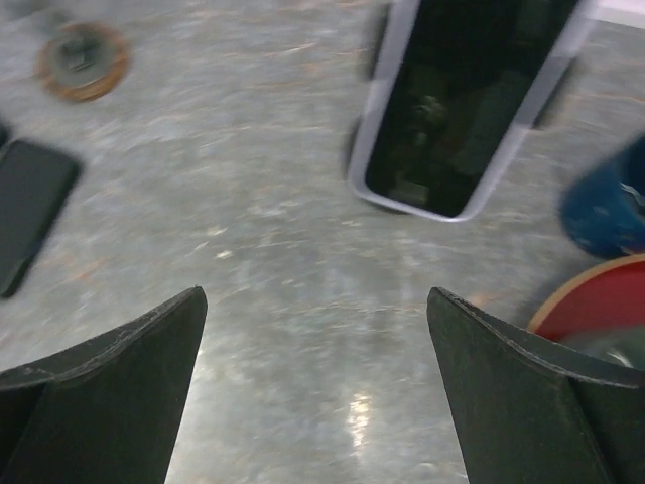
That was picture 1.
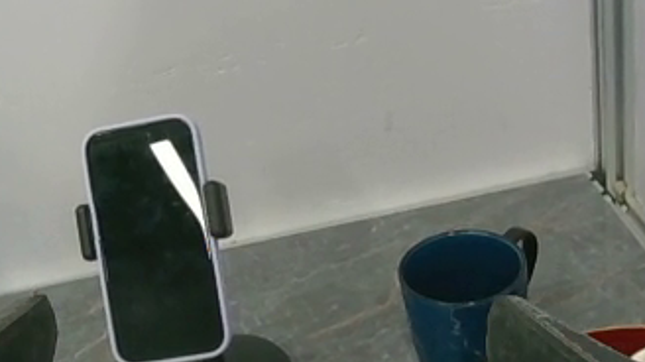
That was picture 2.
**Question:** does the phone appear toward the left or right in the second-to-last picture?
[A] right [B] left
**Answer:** [A]

